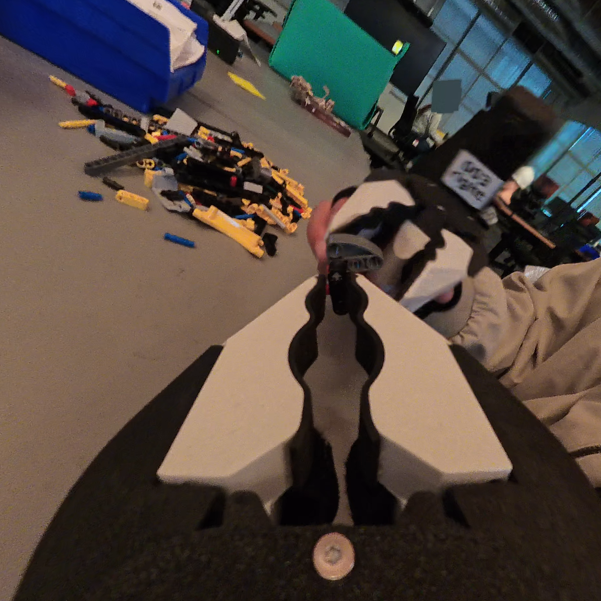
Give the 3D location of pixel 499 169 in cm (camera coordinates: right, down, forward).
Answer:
(14.3, -9.3, 23.5)

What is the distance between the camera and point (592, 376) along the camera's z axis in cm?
31.2

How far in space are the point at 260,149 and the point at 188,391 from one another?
0.585 m

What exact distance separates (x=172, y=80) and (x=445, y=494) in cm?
52.9

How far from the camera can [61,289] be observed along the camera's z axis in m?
0.232

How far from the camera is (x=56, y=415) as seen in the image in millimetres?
180

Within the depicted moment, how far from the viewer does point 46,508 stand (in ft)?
0.502

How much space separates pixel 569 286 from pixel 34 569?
1.608 feet

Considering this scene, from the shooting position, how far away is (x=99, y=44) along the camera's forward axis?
1.384 feet

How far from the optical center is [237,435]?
0.073 metres

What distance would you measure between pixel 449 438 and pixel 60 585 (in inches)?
2.60

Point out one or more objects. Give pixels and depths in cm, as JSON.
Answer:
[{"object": "blue bin", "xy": [57, 4], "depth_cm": 40.2}, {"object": "grey table", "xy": [35, 322], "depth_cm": 20.8}, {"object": "grey connector", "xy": [353, 250], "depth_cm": 14.7}]

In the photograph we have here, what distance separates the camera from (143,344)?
0.230 meters

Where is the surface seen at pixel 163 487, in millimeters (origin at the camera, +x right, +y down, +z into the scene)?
(-23, 33, 65)

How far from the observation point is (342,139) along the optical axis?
104.8cm
